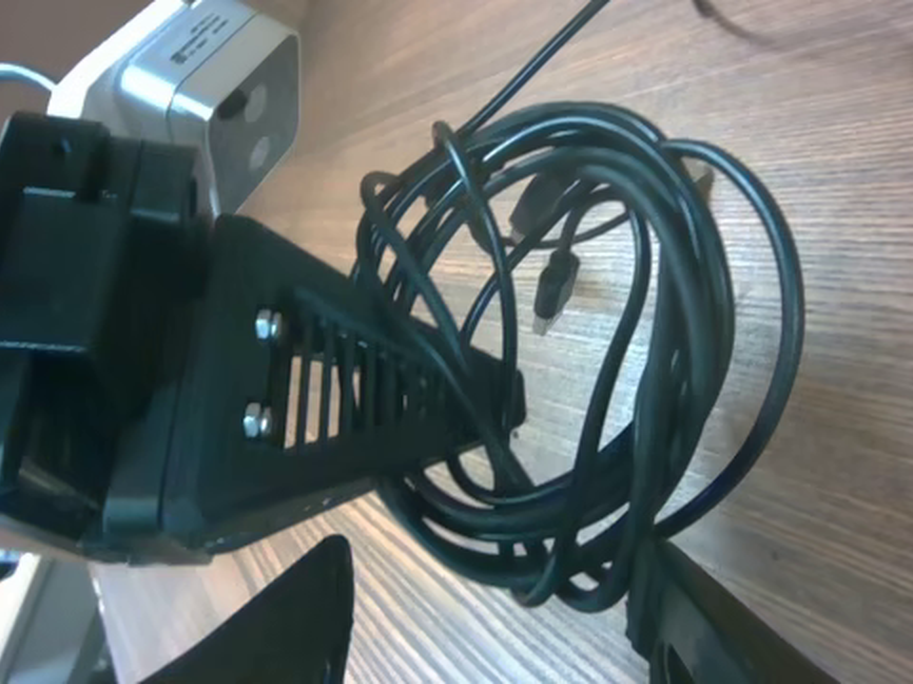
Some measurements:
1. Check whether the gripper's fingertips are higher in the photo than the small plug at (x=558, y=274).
No.
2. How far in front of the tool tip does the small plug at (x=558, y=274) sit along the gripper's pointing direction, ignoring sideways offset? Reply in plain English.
Looking down the gripper's axis, the fingertips are behind the small plug at (x=558, y=274) by 19.5 cm.
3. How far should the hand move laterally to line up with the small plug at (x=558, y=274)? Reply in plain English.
The left/right gap between the gripper fingers and the small plug at (x=558, y=274) measures 2.5 cm to the right.
